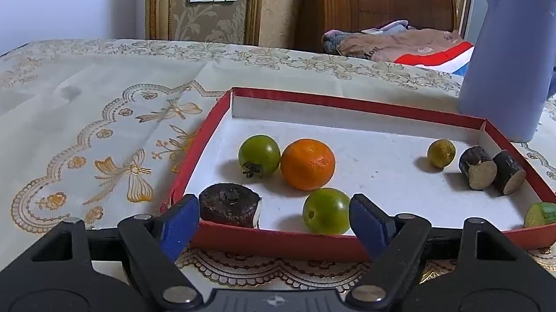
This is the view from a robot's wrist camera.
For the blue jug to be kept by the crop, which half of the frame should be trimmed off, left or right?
left

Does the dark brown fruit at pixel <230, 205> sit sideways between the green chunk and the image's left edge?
yes

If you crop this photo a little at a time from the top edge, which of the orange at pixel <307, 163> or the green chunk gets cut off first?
the orange

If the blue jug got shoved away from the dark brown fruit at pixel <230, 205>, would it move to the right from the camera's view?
yes

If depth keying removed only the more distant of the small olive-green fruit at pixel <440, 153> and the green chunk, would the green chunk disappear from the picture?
no

